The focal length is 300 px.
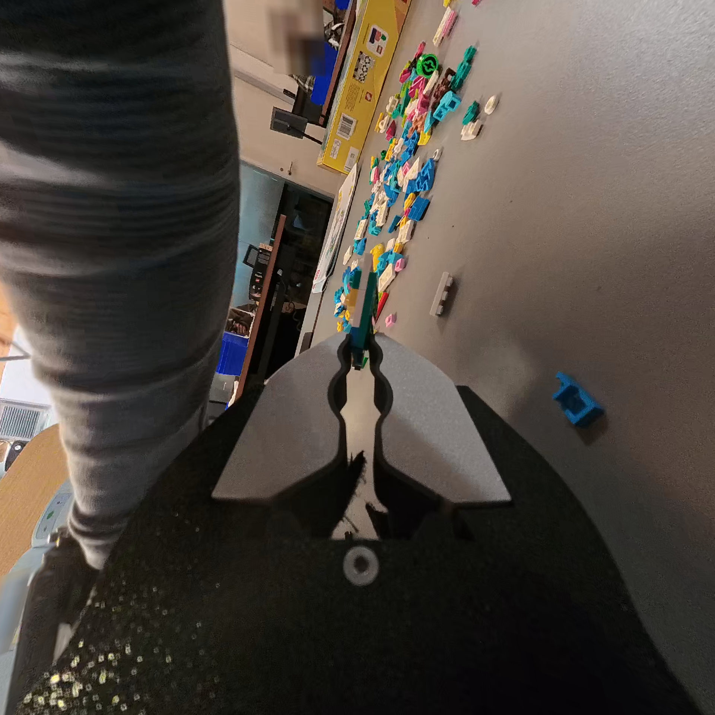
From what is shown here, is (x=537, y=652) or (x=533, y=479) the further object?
(x=533, y=479)

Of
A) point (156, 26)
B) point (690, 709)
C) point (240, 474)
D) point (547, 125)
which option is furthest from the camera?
point (547, 125)

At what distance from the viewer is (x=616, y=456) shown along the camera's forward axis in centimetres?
7.9

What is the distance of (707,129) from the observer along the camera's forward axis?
7.7 centimetres

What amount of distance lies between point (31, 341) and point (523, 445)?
19.5 centimetres

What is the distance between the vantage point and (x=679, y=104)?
0.277ft

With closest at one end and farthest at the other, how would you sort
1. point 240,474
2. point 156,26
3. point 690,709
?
point 690,709 → point 240,474 → point 156,26

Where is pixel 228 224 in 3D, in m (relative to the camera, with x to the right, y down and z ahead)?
(-0.061, -0.063, 0.142)

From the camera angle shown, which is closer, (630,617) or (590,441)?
(630,617)

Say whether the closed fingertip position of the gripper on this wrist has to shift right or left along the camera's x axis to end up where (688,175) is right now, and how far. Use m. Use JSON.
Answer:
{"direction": "right", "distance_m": 0.087}

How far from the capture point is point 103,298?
125mm

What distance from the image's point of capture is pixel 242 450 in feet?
0.241

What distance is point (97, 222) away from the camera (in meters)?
0.115

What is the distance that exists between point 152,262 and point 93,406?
77 mm

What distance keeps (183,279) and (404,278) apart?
15.2 centimetres

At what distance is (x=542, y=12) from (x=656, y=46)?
0.317 feet

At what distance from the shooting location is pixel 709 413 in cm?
6.5

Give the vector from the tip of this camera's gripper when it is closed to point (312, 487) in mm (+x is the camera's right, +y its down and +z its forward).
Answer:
(-10, 38, -77)

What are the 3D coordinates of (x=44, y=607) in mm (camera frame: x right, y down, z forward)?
(-211, 169, 202)

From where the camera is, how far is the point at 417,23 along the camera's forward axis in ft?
1.255

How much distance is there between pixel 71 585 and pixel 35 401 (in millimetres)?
4270

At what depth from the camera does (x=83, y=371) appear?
0.136 metres

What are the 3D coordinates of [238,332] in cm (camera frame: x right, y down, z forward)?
(-70.7, -14.7, 178.3)

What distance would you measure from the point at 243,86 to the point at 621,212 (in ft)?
16.393

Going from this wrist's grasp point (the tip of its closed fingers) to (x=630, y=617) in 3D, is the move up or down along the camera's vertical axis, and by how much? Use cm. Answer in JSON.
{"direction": "down", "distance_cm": 5.0}

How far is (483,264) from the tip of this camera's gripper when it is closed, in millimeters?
71

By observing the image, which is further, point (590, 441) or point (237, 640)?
point (590, 441)
